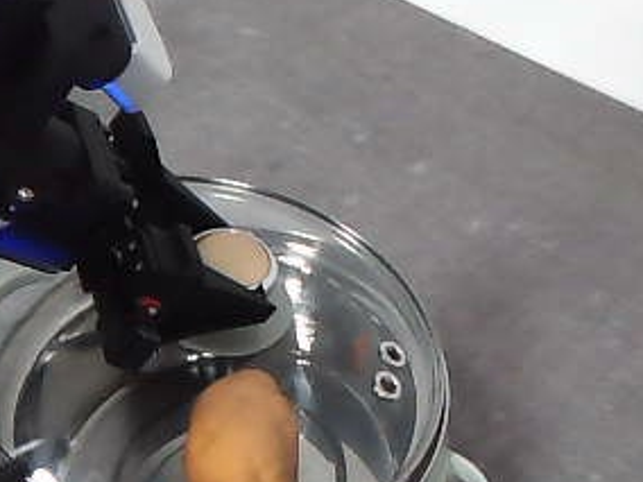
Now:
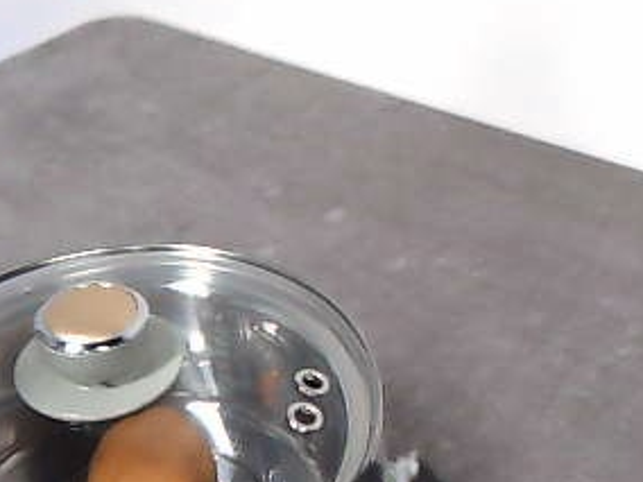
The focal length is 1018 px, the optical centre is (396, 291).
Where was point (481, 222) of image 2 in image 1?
[557, 191]
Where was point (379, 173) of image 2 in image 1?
[464, 126]
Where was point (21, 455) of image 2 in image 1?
[125, 392]
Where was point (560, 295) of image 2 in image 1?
[623, 276]
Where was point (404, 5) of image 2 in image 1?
out of view
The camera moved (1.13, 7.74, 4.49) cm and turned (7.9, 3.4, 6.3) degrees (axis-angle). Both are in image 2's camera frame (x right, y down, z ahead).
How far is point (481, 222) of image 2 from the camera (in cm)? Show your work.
In image 1: (557, 191)
Lens distortion: small
With the camera's turn undone = (557, 191) rotated by (-7.9, -3.4, -6.3) degrees = (491, 318)
Disparity in y = 318 - 222 = 96 px
Pixels from centre = 318 - 291 = 27 px
Depth = (focal length · move down - pixels from centre · move ahead) / disparity = (1018 · 7.74 - 27 · 4.49) / 96 = (7879.32 - 121.23) / 96 = 7758.09 / 96 = 80.8 cm
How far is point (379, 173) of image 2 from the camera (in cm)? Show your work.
In image 1: (464, 126)
Lens distortion: small
With the camera's turn undone = (464, 126) rotated by (-7.9, -3.4, -6.3) degrees = (392, 265)
Disparity in y = 265 - 173 = 92 px
Pixels from centre = 265 - 291 = -26 px
Depth = (focal length · move down - pixels from centre · move ahead) / disparity = (1018 · 7.74 - (-26) · 4.49) / 92 = (7879.32 - (-116.74)) / 92 = 7996.06 / 92 = 86.9 cm
